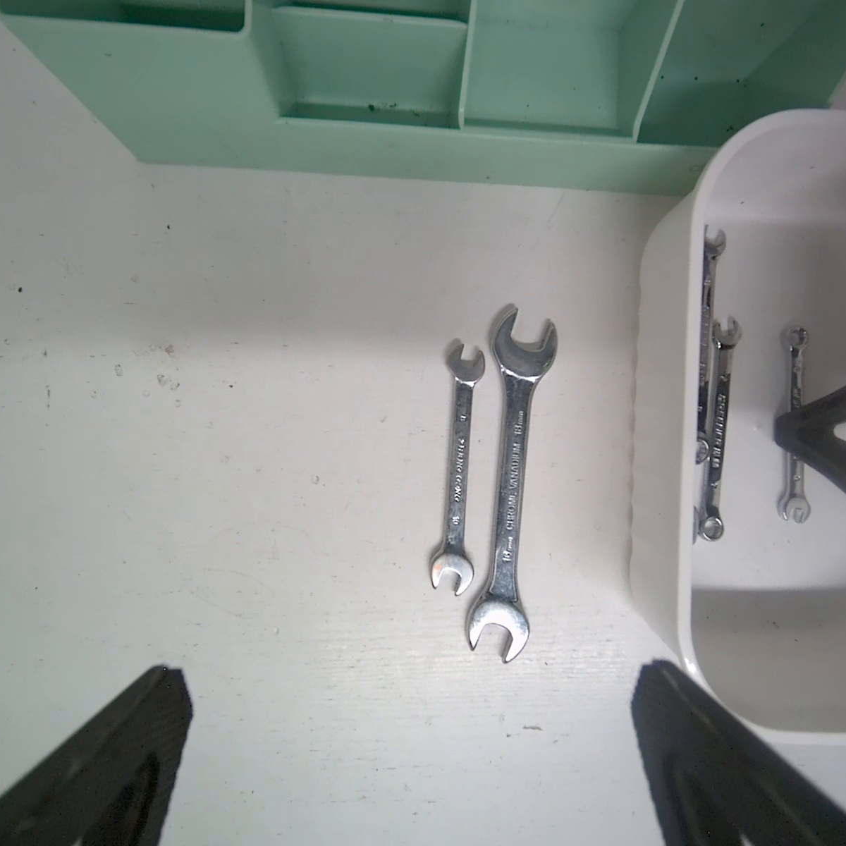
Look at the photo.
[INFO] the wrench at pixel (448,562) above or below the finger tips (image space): above
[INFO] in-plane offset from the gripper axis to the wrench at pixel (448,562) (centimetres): 1.7 right and 9.0 down
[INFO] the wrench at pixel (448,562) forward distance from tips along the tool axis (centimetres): 13.0
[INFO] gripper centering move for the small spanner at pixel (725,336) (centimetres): 16.9 right and 0.8 up
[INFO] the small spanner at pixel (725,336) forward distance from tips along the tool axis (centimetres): 18.6
